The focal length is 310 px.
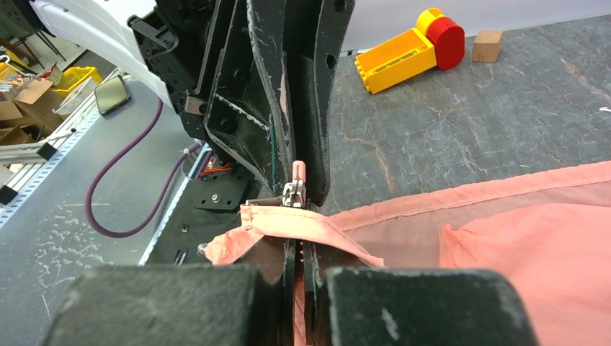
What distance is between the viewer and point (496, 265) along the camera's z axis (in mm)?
245

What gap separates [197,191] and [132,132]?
274 mm

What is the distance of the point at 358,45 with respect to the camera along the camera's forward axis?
61.3cm

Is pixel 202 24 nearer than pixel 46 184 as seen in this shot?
Yes

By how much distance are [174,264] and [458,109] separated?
0.394 metres

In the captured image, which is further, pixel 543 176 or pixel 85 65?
pixel 85 65

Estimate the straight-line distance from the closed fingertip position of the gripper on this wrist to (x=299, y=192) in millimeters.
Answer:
26

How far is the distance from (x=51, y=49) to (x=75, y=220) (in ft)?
12.950

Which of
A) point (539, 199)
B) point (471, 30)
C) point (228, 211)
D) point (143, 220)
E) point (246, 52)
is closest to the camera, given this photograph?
point (246, 52)

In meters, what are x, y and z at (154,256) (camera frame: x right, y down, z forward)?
(-0.183, 0.101, 0.380)

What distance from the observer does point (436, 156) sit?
0.355 meters

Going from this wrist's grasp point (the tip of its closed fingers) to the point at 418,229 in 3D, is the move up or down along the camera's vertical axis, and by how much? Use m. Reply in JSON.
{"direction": "down", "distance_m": 0.038}

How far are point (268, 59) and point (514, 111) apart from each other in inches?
13.45

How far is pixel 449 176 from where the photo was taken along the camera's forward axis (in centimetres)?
33.4

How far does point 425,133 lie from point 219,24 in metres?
0.288

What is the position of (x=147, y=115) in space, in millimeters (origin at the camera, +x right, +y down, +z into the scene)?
(-313, -117, 620)

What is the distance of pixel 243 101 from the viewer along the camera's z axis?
0.576ft

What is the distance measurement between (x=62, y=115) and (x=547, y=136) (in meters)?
2.903

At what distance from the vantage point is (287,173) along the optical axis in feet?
0.443

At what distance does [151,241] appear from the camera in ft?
1.308

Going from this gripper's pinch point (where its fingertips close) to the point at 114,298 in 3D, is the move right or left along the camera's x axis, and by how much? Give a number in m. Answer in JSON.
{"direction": "left", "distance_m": 0.018}

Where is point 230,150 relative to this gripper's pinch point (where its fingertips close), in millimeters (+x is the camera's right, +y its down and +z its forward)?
(-39, -30, 23)

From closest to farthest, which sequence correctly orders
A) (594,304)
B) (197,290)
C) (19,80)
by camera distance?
1. (197,290)
2. (594,304)
3. (19,80)

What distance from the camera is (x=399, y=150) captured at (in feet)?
1.237

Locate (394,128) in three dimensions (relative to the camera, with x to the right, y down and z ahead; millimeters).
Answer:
(117, -59, 402)

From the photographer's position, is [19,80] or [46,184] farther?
[19,80]

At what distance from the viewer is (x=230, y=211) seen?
15.11 inches
